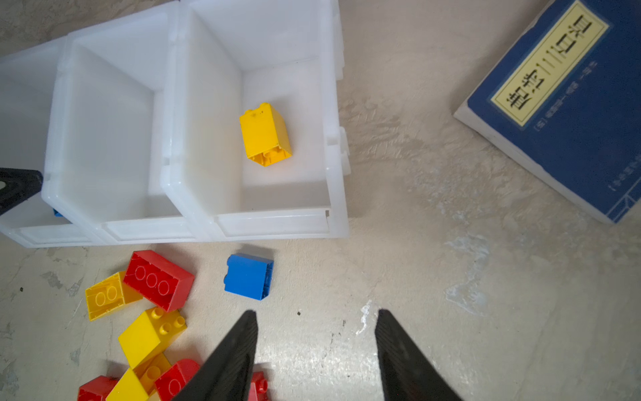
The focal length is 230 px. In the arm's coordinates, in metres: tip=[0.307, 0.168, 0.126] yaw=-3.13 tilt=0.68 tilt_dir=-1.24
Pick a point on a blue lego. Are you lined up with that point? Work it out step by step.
Blue lego: at (248, 279)
Going straight down, the gripper lands at: (346, 280)
Error right in the picture ≈ -0.088 m
Error up in the picture ≈ 0.000 m
Picture right, in the arm's axes = (cos(yaw), sin(yaw)) = (cos(-3.13), sin(-3.13)) = (-1.000, -0.012)
Picture up, in the arm's axes = (-sin(yaw), cos(yaw)) = (0.012, -1.000)
Move = error right × picture right + error up × picture up = -0.088 × (-1.000, -0.012) + 0.000 × (0.012, -1.000) = (0.088, 0.001) m
Target = tip + move = (0.307, 0.168) + (0.088, 0.001) = (0.395, 0.169) m
Distance to move = √(0.088² + 0.001²) = 0.088 m
Lined up (within 0.02 m)? 0.088 ≥ 0.02, so no
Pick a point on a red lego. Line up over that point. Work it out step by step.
Red lego: at (163, 281)
Going straight down, the gripper lands at: (346, 280)
Error right in the picture ≈ -0.177 m
Error up in the picture ≈ -0.005 m
Picture right, in the arm's axes = (cos(yaw), sin(yaw)) = (cos(-3.13), sin(-3.13)) = (-1.000, -0.012)
Picture up, in the arm's axes = (-sin(yaw), cos(yaw)) = (0.012, -1.000)
Move = error right × picture right + error up × picture up = -0.177 × (-1.000, -0.012) + (-0.005) × (0.012, -1.000) = (0.177, 0.007) m
Target = tip + move = (0.307, 0.168) + (0.177, 0.007) = (0.484, 0.175) m
Distance to move = √(0.177² + 0.007²) = 0.177 m
Lined up before the move (within 0.02 m)? 0.177 ≥ 0.02, so no
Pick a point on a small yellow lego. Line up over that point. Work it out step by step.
Small yellow lego: at (157, 327)
Going straight down, the gripper lands at: (346, 280)
Error right in the picture ≈ -0.171 m
Error up in the picture ≈ -0.042 m
Picture right, in the arm's axes = (cos(yaw), sin(yaw)) = (cos(-3.13), sin(-3.13)) = (-1.000, -0.012)
Picture up, in the arm's axes = (-sin(yaw), cos(yaw)) = (0.012, -1.000)
Move = error right × picture right + error up × picture up = -0.171 × (-1.000, -0.012) + (-0.042) × (0.012, -1.000) = (0.170, 0.044) m
Target = tip + move = (0.307, 0.168) + (0.170, 0.044) = (0.477, 0.212) m
Distance to move = √(0.170² + 0.044²) = 0.176 m
Lined up before the move (within 0.02 m)? 0.176 ≥ 0.02, so no
